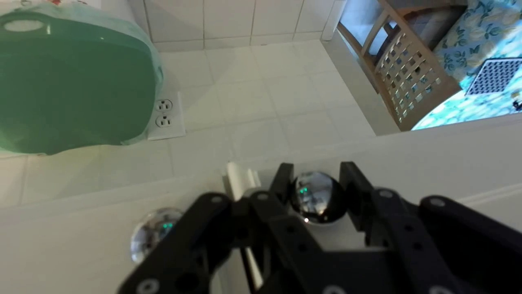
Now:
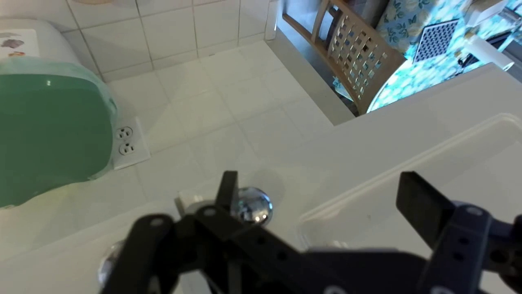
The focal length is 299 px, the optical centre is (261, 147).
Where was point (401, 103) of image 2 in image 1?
[489, 123]
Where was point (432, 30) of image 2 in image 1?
[494, 64]
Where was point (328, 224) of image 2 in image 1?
hidden
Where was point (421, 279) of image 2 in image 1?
on the gripper
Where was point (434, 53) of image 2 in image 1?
[490, 89]
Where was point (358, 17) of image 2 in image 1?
[416, 36]
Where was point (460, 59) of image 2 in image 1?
[516, 101]
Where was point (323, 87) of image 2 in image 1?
[373, 99]
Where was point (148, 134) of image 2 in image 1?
[187, 111]
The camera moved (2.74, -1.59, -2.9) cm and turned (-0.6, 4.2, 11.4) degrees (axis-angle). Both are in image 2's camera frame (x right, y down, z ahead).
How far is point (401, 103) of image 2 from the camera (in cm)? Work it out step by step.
Match in image 1: (489, 123)
Lens distortion: small
Corrected for the turn = (489, 123) rotated by (0.6, -4.2, -11.4) degrees = (448, 81)
Shift in x = 448 − 401 = 47 px
Pixels from centre = 448 − 261 = 187 px
Depth = (focal length × move right − pixels from centre × move ahead) ÷ shift = (299 × 2.74 − 187 × (-2.9)) ÷ 47 = (819.26 − (-542.3)) ÷ 47 = 1361.56 ÷ 47 = 29.0 cm
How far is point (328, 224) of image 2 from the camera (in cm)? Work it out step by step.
Match in image 1: hidden, so can't triangulate
Depth ≈ 21.7 cm
